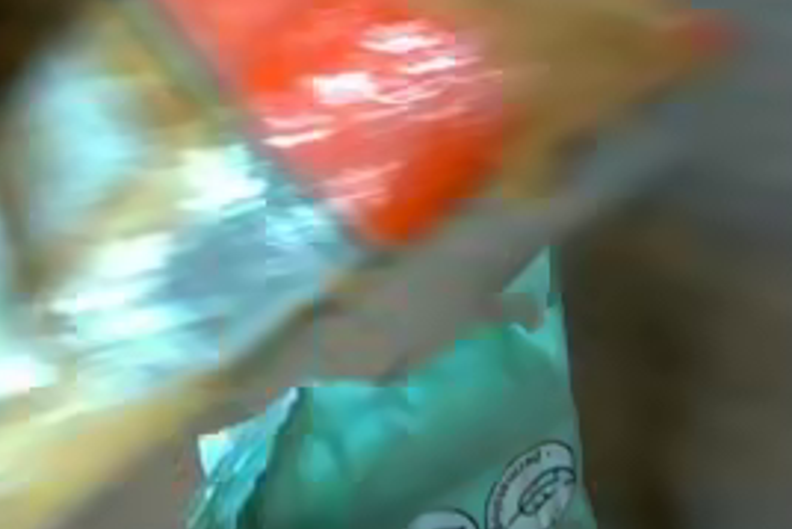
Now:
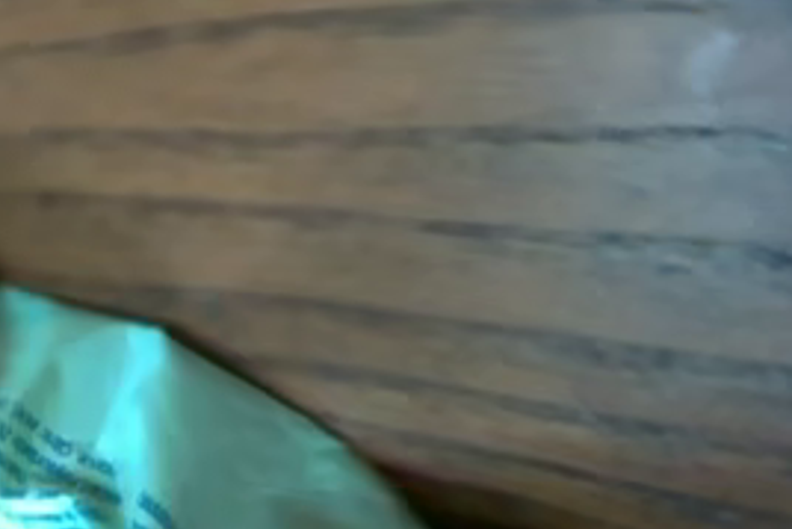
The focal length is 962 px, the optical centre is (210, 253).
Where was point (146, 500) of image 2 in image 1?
out of view
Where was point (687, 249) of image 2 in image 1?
out of view
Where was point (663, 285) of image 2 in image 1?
out of view
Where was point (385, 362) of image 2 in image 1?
out of view
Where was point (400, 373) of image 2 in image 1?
out of view
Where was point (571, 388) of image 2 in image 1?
out of view
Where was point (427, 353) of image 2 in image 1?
out of view
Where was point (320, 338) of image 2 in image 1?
out of view
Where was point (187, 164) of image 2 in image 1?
out of view
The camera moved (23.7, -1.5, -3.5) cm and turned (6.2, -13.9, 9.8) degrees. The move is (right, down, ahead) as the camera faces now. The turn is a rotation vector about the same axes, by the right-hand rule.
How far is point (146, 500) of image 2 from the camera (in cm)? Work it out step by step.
Same point in image 1: out of view, so can't triangulate
Depth ≈ 8.6 cm
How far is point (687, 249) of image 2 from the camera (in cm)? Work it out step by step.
Same point in image 1: out of view, so can't triangulate
Depth ≈ 7.1 cm
